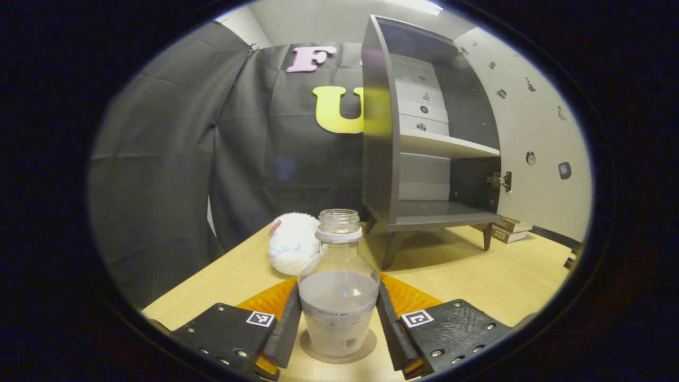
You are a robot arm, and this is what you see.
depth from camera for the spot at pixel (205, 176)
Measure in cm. 60.8 cm
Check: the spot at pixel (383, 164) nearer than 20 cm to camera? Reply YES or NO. NO
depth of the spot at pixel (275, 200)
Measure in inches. 29.9 in
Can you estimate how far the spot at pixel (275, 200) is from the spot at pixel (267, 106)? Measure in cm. 54.6 cm
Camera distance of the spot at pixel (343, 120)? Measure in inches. 28.3 in
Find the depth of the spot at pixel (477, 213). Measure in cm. 37.8 cm
